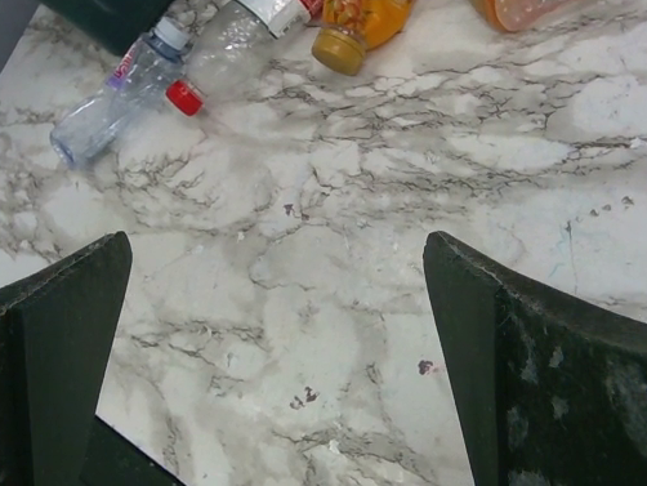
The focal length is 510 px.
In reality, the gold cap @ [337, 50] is four centimetres wide.
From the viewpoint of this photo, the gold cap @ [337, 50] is thirty-eight centimetres away.
